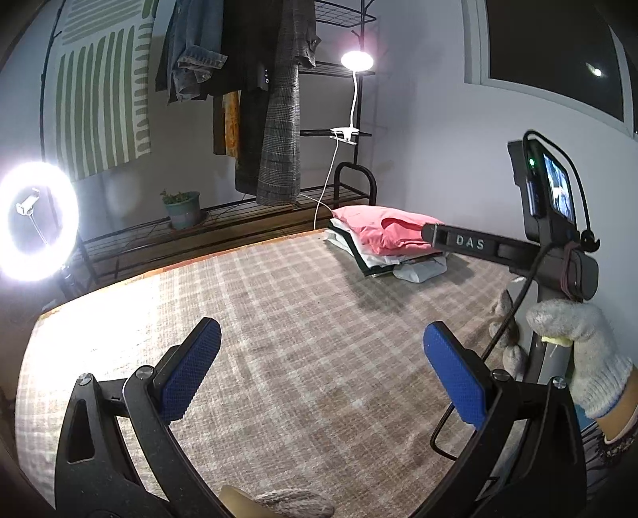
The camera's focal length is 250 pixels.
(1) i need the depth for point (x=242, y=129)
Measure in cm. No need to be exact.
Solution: 76 centimeters
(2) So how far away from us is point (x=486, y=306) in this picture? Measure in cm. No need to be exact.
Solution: 41 centimeters
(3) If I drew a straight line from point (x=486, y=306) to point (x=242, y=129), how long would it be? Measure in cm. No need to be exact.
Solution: 90 centimeters
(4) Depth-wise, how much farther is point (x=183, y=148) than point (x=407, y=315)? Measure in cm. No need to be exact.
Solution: 67 centimeters
